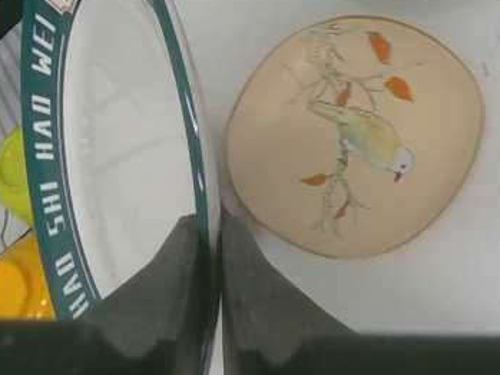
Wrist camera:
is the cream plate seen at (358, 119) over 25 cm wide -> no
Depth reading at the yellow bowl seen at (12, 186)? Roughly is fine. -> approximately 52 cm
